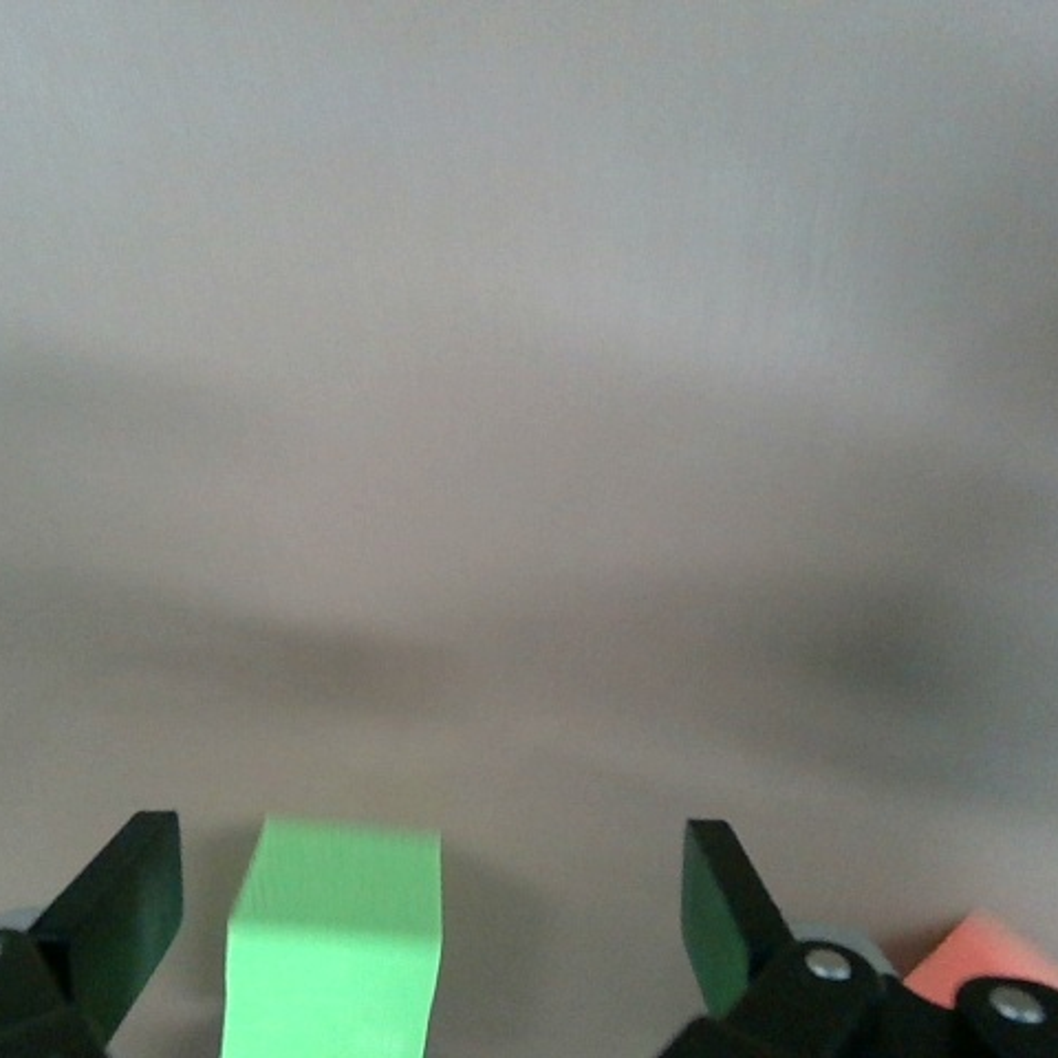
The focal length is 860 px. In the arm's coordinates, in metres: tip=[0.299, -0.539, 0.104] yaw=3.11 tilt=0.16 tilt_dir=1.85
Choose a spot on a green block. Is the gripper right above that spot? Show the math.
Green block: pixel (336, 920)
Spot straight below the gripper: (437, 655)
Gap right in the picture ≈ -0.030 m
Gap up in the picture ≈ -0.061 m
Picture right, in the arm's axes = (cos(yaw), sin(yaw)) = (cos(3.11), sin(3.11)) = (-1.000, 0.032)
Picture up, in the arm's axes = (-sin(yaw), cos(yaw)) = (-0.032, -1.000)
Move = gap right · picture right + gap up · picture up = -0.030 · (-1.000, 0.032) + (-0.061) · (-0.032, -1.000) = (0.032, 0.060) m
Target = tip + move = (0.299, -0.539) + (0.032, 0.060) = (0.331, -0.479) m
Distance to move = √(0.032² + 0.060²) = 0.068 m
Lined up (within 0.02 m)? 0.068 ≥ 0.02, so no
